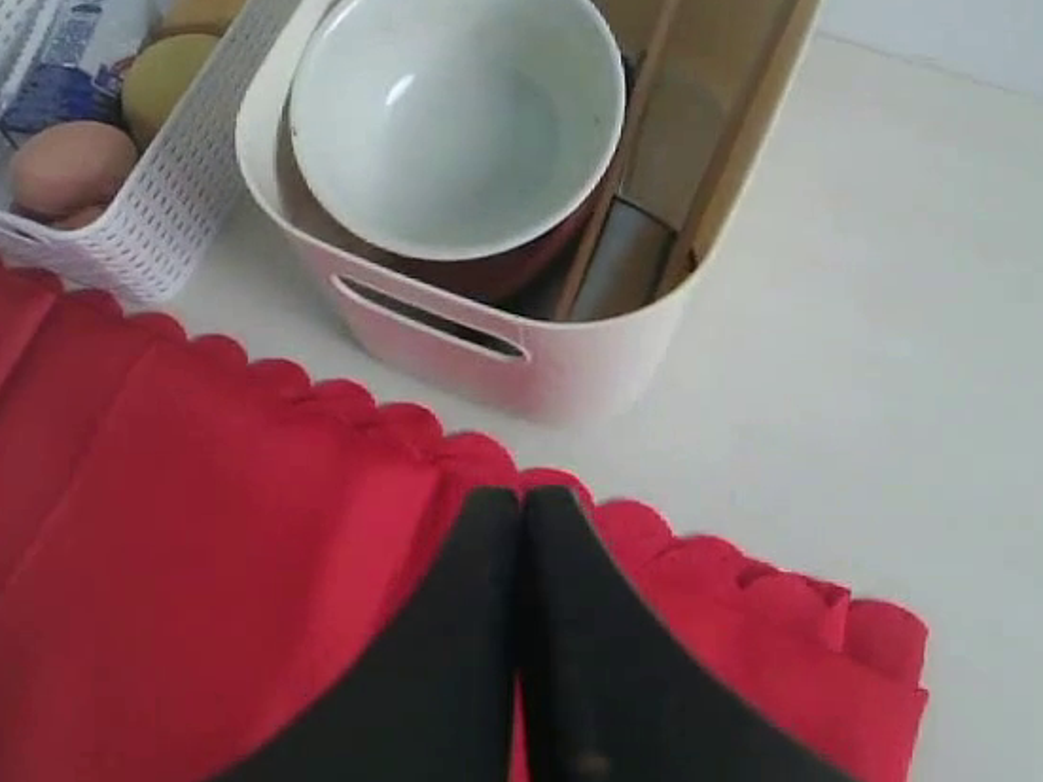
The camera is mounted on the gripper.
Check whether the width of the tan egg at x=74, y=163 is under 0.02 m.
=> no
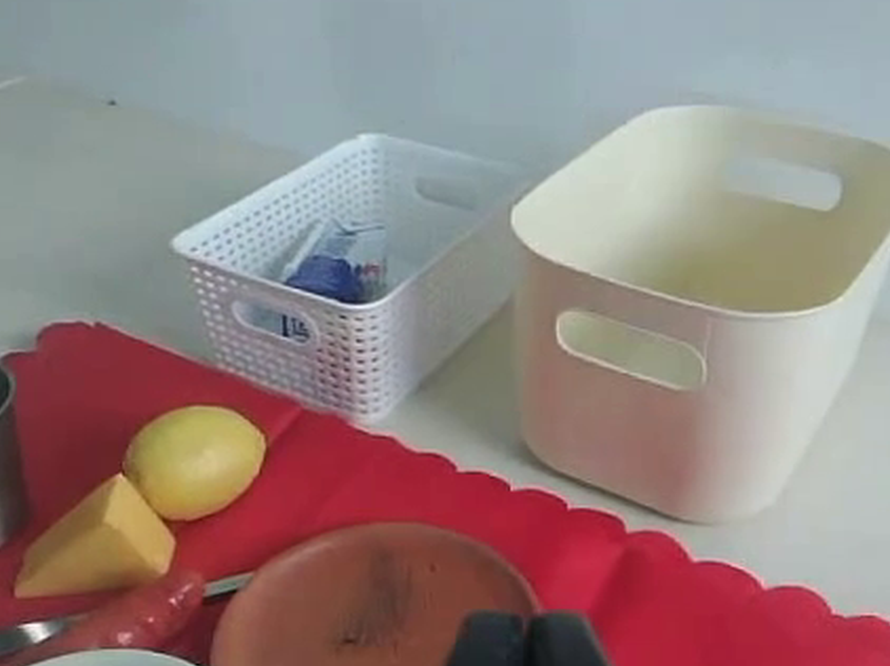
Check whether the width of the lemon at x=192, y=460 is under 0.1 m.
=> yes
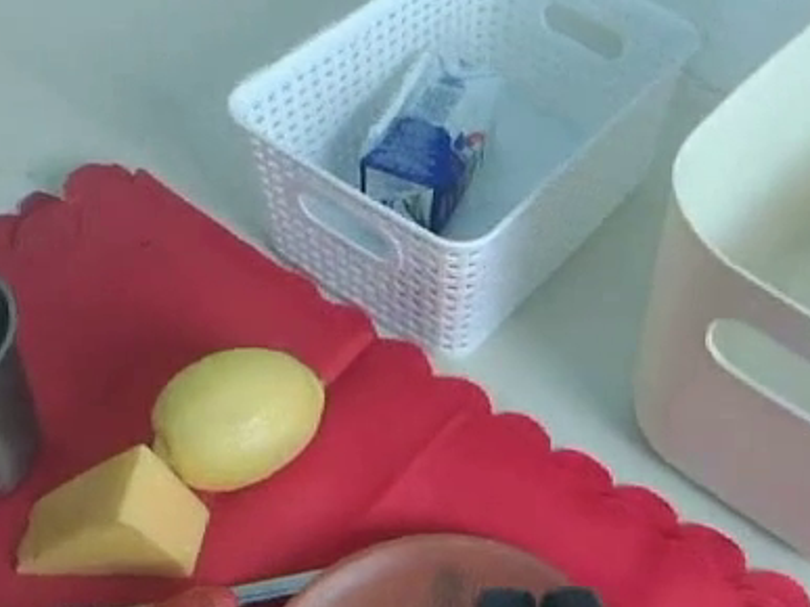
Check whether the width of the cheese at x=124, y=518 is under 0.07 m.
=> yes
